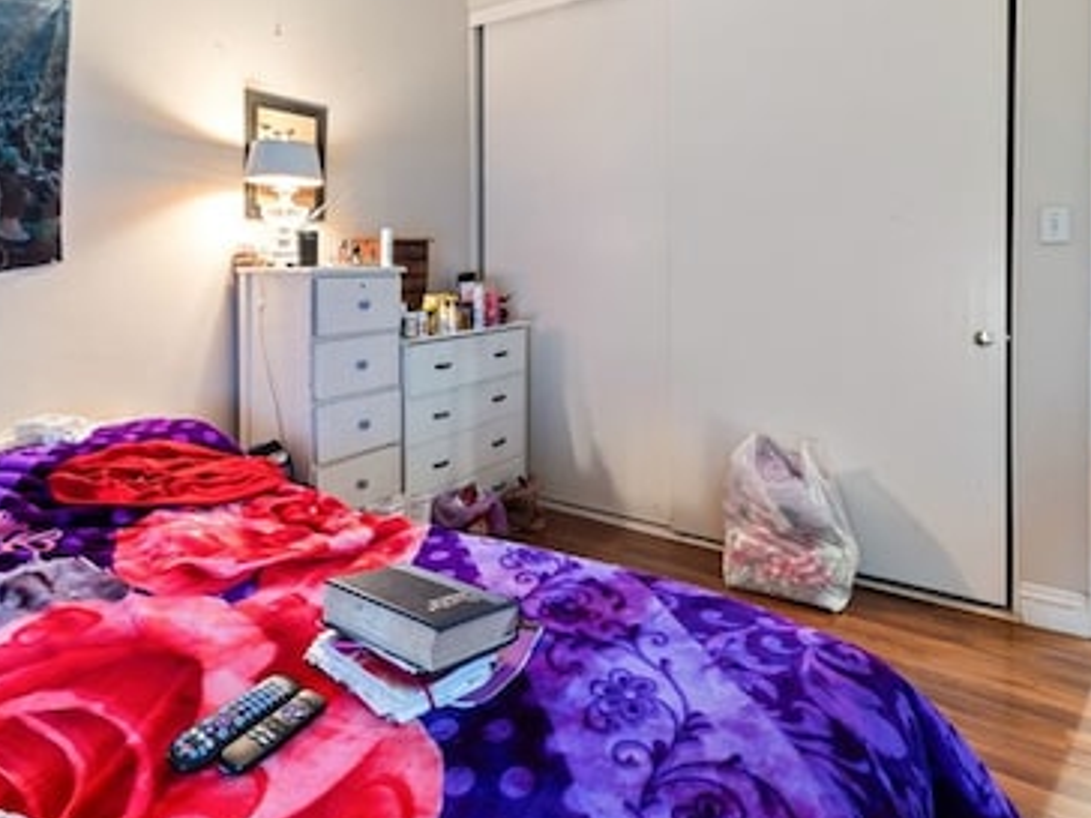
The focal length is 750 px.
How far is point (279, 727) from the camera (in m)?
0.86
